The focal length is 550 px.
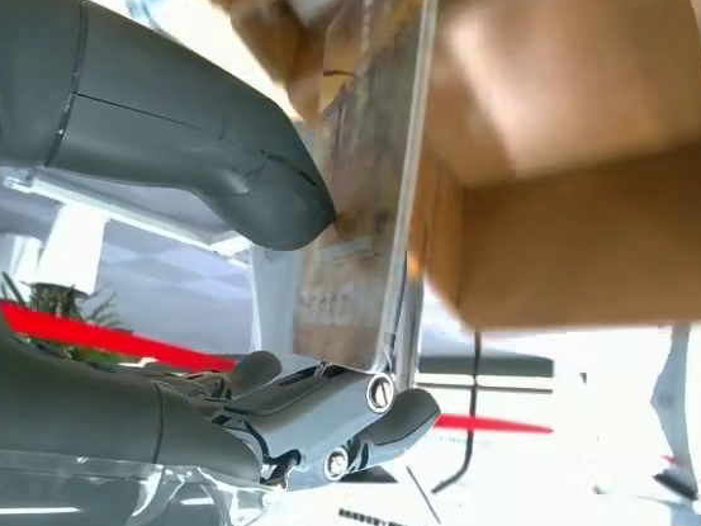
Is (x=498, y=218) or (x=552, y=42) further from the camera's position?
(x=498, y=218)

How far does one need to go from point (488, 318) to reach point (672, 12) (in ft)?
0.35

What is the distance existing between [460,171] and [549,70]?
5.4cm

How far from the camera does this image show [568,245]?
19.2 cm

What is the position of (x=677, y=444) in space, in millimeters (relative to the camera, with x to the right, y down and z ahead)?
(1762, 982, 2994)

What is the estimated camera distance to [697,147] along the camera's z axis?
176 millimetres

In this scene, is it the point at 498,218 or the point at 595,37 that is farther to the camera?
the point at 498,218

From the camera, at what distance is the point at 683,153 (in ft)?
0.58

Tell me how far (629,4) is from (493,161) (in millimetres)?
69

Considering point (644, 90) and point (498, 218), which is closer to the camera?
point (644, 90)

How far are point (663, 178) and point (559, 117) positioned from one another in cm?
3.8

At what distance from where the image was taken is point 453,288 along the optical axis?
0.696ft

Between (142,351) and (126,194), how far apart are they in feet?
6.34

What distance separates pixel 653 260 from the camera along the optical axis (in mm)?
172

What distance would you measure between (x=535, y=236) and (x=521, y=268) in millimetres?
12

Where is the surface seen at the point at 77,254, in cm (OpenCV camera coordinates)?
(-143.8, -4.7, 279.8)

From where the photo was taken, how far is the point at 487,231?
0.21 meters

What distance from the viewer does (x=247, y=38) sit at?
0.488 feet

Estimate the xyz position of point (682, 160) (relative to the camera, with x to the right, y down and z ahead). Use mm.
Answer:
(104, -32, 177)

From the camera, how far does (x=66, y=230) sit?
9.063ft

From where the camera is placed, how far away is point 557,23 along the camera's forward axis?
0.16m
